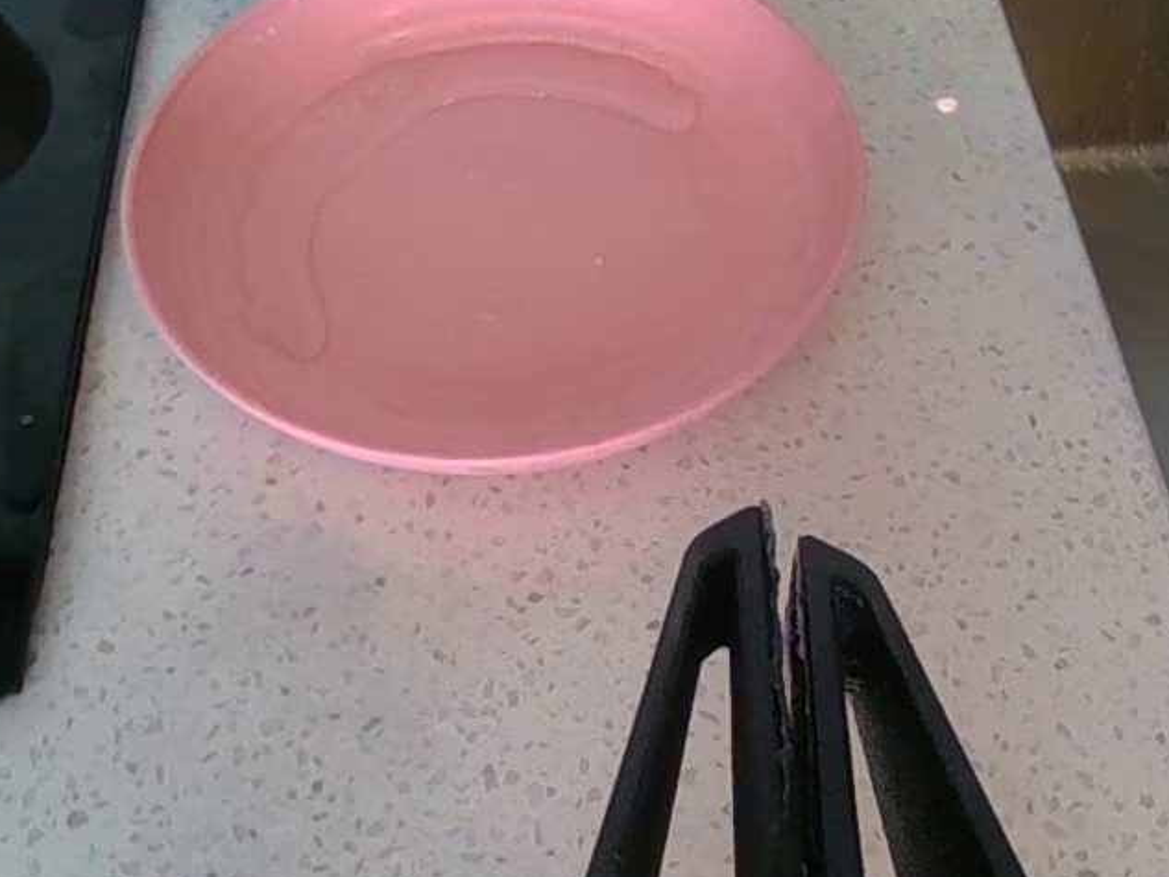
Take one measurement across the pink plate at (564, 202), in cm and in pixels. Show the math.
Physical span ~ 20.5 cm
Edge pixels: (124, 202), (863, 202)
Span in the image = 863 - 124 = 739 px
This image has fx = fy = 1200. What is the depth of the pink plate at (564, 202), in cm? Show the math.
Depth = focal length * physical span / span in the image = 1200 * 20.5 / 739 = 33.3 cm
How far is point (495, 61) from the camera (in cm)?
39.2
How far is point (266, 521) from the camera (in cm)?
31.0
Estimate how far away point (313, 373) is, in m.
0.322
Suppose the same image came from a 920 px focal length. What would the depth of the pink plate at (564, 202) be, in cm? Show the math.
Depth = focal length * physical span / span in the image = 920 * 20.5 / 739 = 25.5 cm
